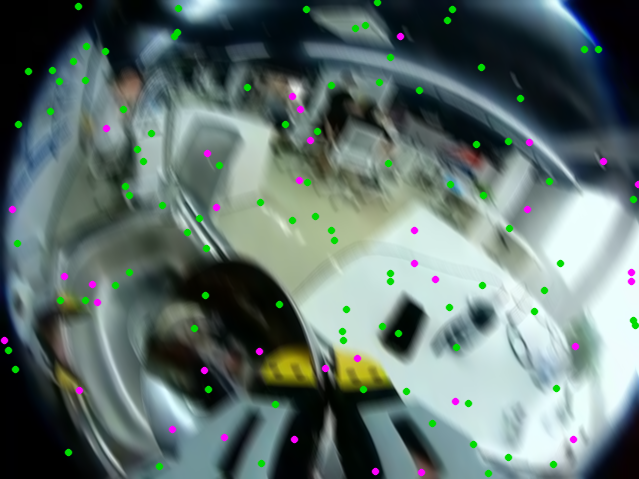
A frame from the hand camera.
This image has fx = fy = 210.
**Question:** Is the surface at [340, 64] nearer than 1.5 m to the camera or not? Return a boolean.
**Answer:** False

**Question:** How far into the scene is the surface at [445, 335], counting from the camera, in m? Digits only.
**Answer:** 0.42

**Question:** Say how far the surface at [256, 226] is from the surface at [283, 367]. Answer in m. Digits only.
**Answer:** 1.81

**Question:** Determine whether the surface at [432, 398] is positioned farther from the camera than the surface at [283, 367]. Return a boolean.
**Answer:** True

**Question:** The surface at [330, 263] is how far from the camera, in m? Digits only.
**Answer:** 1.73

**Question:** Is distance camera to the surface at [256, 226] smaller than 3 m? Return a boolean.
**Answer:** True

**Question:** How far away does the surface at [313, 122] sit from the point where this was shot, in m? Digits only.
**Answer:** 2.89

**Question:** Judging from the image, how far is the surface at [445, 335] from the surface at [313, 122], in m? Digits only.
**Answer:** 3.31

